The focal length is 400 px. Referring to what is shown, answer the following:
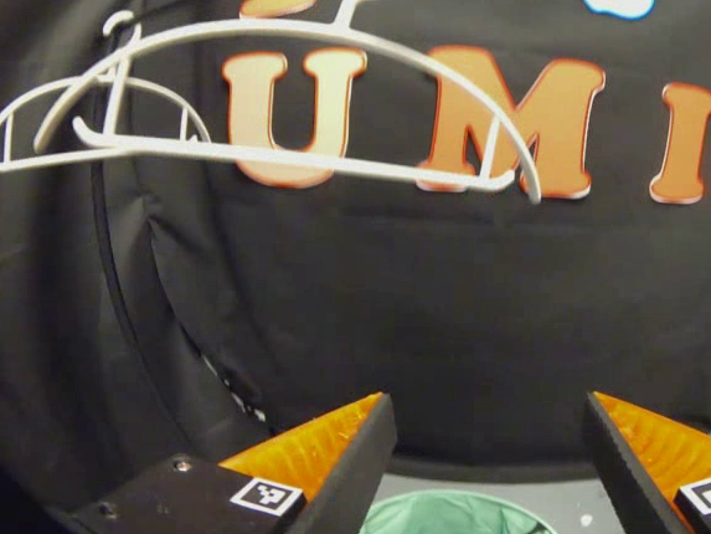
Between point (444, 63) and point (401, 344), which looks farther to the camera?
point (401, 344)

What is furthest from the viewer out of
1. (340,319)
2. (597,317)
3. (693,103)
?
(340,319)

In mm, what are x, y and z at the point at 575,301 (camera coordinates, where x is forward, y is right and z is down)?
(788, 483, 99)

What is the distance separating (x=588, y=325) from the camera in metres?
0.810

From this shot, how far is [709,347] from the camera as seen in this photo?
2.358ft

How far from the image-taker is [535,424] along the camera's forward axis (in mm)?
1008

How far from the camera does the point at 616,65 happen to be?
54.7cm

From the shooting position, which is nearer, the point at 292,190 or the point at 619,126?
the point at 619,126

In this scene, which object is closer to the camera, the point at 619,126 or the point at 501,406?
the point at 619,126

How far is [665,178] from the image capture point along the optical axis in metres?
0.602

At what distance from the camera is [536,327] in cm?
84.2

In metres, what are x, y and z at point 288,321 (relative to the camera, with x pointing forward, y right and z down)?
(1.014, -0.179, 0.157)

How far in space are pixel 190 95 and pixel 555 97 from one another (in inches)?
31.56

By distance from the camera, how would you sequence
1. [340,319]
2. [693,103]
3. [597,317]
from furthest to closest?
1. [340,319]
2. [597,317]
3. [693,103]

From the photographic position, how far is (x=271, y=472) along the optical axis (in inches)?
3.65

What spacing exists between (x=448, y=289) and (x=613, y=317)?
0.405 m

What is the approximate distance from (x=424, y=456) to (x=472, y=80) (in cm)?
122.5

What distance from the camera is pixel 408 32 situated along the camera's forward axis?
635 millimetres

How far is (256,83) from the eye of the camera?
74.2 cm

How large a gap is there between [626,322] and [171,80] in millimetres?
1280

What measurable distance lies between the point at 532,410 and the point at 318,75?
1095mm

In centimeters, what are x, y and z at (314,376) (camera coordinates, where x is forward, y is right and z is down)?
(108.2, -13.2, 34.5)

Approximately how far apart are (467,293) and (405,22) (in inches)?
25.89
